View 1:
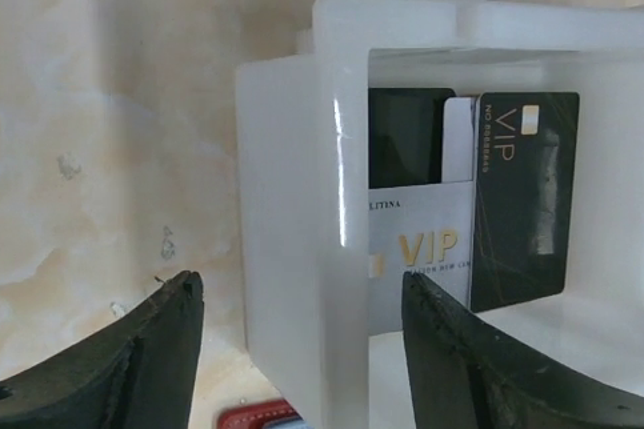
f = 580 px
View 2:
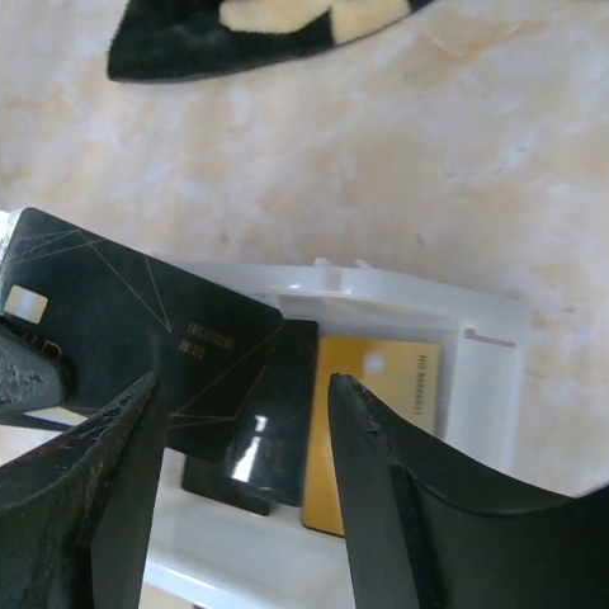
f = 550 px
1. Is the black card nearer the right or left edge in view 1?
right
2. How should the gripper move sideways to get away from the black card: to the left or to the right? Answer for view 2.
right
